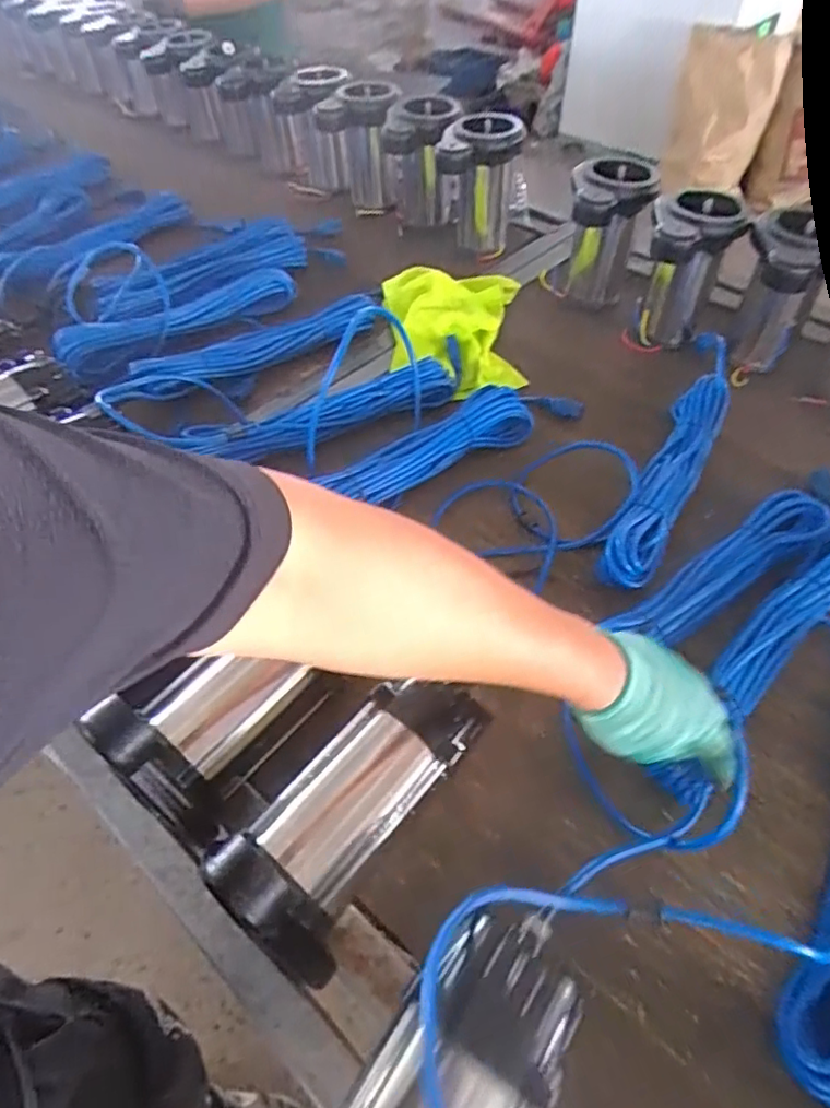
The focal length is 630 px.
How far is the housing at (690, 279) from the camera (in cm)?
87.2
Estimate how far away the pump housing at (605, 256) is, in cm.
93.1
